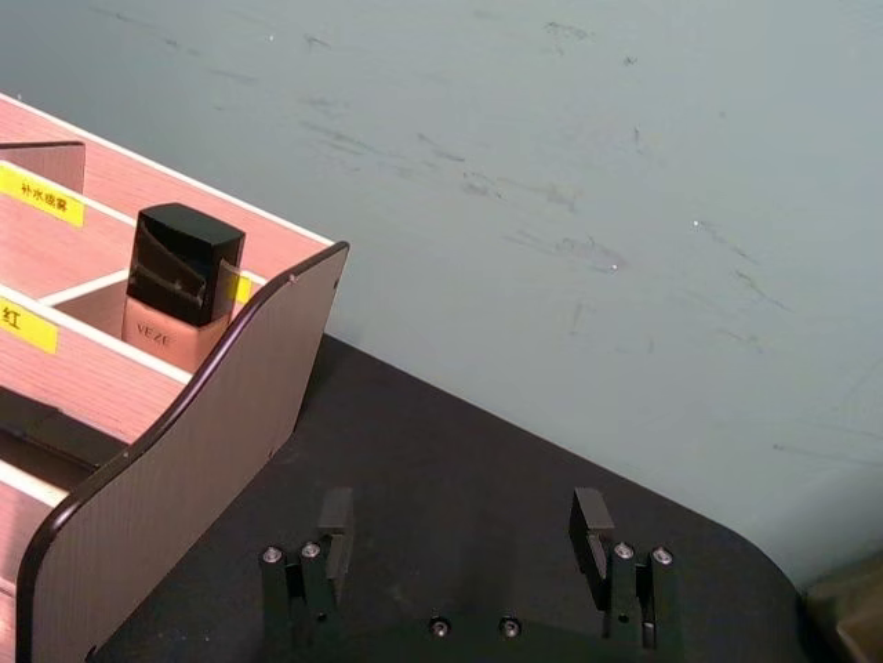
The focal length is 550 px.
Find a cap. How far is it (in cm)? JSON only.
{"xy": [185, 252], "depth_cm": 22.2}
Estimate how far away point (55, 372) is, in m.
0.218
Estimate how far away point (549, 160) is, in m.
0.397
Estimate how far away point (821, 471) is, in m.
0.426
